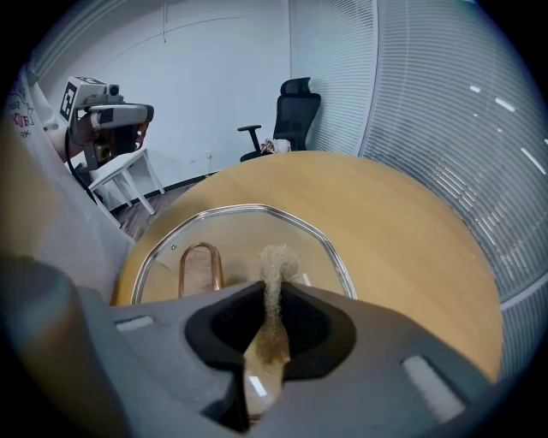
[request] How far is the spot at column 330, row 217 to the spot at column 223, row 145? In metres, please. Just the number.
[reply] 1.882
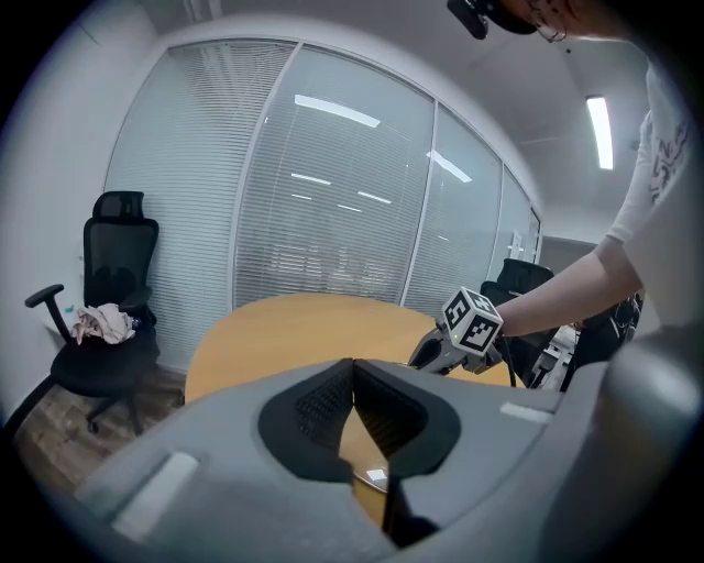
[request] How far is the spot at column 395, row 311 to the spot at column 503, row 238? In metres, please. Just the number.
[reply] 1.787
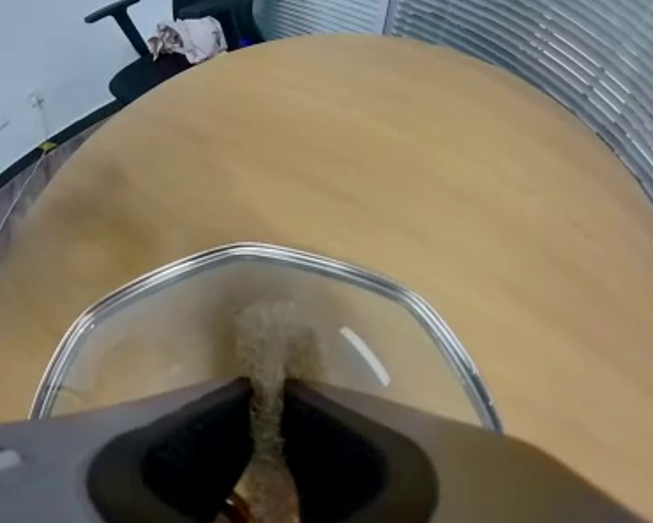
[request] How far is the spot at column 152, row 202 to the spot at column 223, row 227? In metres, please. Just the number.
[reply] 0.070
